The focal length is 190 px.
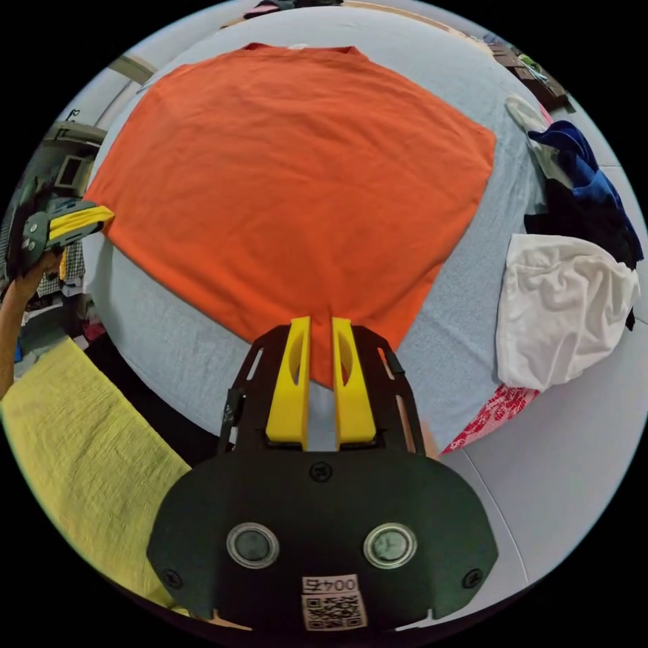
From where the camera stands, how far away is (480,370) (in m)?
0.244

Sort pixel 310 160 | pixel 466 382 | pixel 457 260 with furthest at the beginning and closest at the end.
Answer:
pixel 466 382, pixel 457 260, pixel 310 160

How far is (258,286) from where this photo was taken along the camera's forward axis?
209mm

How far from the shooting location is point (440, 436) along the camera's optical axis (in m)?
0.286

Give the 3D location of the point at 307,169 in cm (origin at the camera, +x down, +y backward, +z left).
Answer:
(-18.7, -17.2, 2.0)

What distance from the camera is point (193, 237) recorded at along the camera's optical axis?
0.640 ft

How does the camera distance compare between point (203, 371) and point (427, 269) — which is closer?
point (427, 269)

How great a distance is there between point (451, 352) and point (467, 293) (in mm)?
86

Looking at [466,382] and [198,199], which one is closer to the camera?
[198,199]

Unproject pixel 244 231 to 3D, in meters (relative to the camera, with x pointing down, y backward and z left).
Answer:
(-0.117, -0.194, 0.096)

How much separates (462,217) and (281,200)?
0.220 metres

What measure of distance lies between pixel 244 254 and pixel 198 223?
0.087 m

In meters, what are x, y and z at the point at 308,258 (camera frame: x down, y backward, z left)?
(-0.080, -0.199, 0.018)

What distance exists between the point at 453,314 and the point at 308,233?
0.694 feet

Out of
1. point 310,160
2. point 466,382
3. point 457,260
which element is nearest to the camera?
point 310,160

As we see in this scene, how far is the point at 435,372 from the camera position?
24.6 cm

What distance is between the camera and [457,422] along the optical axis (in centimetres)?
27.7

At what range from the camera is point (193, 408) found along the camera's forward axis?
11.00 inches

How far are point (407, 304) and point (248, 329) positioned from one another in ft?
0.636

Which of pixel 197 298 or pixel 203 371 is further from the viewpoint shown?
pixel 203 371

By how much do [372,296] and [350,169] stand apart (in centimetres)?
15.3

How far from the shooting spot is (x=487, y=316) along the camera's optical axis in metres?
0.218

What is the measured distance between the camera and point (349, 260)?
0.195 meters
